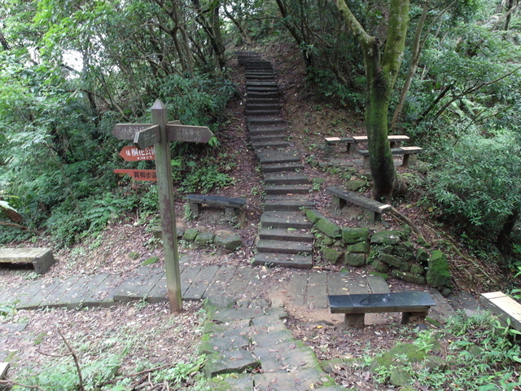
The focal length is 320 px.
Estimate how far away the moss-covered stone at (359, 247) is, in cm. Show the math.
Edges: (346, 246), (369, 247)
True size ≈ 34.7 cm
Apparent size = √((369 - 346)² + (247 - 246)²) = 23 px
Distance = focal length · true size / apparent size = 320 · 34.7 / 23 = 482.8 cm
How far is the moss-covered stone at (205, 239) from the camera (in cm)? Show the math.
Edges: (194, 239), (213, 239)
True size ≈ 33.8 cm
Apparent size = 213 - 194 = 19 px
Distance = focal length · true size / apparent size = 320 · 33.8 / 19 = 569.3 cm
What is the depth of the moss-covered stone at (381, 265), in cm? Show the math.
Edges: (372, 262), (388, 271)
True size ≈ 28.0 cm
Apparent size = √((388 - 372)² + (271 - 262)²) = 18 px
Distance = focal length · true size / apparent size = 320 · 28.0 / 18 = 497.8 cm
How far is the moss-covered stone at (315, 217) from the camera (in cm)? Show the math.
Edges: (305, 209), (315, 223)
True size ≈ 29.6 cm
Apparent size = √((315 - 305)² + (223 - 209)²) = 17 px
Distance = focal length · true size / apparent size = 320 · 29.6 / 17 = 557.2 cm
